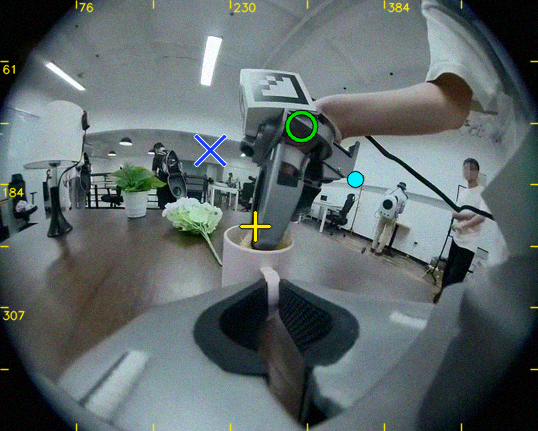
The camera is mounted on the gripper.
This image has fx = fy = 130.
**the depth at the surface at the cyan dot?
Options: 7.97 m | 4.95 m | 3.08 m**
3.08 m

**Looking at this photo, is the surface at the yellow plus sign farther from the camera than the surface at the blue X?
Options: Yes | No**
No

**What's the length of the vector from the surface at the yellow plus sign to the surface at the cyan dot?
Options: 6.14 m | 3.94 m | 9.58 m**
3.94 m

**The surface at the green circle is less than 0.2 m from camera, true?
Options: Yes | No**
Yes

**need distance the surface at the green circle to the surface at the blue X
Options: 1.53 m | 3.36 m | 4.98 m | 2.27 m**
4.98 m

